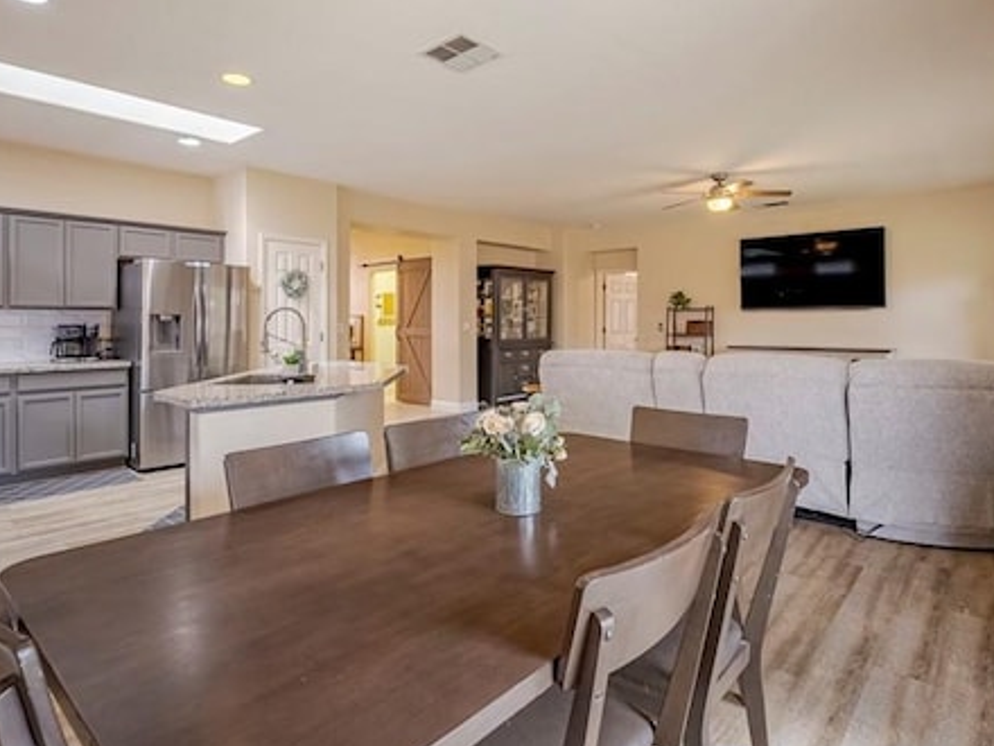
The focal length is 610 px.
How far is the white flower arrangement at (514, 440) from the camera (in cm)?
160.7
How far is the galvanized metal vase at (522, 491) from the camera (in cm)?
158.7
